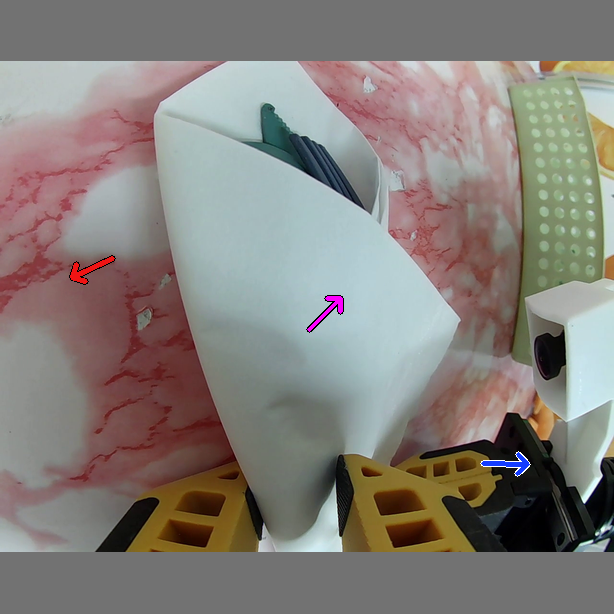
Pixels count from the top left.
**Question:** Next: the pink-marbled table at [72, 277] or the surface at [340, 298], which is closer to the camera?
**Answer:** the pink-marbled table at [72, 277]

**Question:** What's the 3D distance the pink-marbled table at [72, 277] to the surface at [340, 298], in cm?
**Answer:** 6.4 centimetres

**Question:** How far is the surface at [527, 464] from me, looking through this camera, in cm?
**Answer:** 9.8 centimetres

